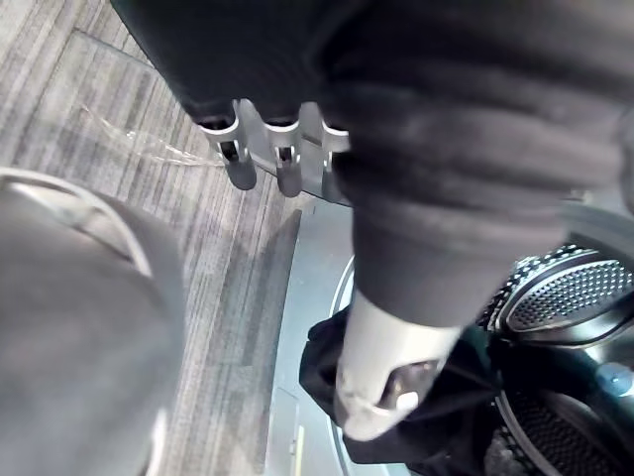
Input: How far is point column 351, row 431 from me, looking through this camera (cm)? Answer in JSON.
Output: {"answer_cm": 11.9}
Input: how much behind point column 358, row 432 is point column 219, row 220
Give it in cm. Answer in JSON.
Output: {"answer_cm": 45.8}
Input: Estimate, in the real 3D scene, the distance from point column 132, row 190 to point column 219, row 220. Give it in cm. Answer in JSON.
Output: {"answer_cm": 14.7}
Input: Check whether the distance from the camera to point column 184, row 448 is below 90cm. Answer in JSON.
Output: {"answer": true}
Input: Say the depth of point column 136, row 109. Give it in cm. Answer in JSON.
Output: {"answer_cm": 53.3}
